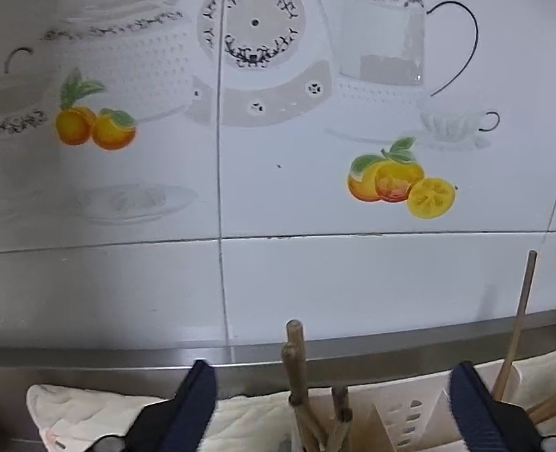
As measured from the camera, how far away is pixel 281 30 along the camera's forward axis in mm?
250

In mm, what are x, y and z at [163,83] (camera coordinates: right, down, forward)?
(-81, -99, 256)

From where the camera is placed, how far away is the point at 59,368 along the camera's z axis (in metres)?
0.311

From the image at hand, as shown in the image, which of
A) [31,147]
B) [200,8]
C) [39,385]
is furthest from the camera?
[39,385]

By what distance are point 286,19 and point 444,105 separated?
138 millimetres

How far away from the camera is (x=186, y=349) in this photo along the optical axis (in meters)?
0.346

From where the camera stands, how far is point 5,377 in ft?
1.005

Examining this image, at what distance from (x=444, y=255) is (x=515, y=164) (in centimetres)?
10.9

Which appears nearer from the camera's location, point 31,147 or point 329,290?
point 31,147

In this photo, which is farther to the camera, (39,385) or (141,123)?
(39,385)

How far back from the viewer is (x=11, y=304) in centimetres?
30.9

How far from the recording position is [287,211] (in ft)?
1.008

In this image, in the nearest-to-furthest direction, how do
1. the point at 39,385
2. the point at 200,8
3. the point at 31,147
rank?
the point at 200,8 → the point at 31,147 → the point at 39,385

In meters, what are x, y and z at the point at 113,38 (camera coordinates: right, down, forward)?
(-0.118, -0.131, 0.237)

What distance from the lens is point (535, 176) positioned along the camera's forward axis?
0.317m

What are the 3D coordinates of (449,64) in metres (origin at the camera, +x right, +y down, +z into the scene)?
(0.128, -0.129, 0.269)

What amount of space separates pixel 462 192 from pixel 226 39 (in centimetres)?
22.9

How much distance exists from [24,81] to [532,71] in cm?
41.0

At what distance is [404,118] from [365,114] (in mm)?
33

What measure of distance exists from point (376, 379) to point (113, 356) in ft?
0.837

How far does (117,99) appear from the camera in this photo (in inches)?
10.07

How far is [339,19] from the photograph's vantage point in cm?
25.0

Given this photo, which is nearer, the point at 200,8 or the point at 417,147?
the point at 200,8
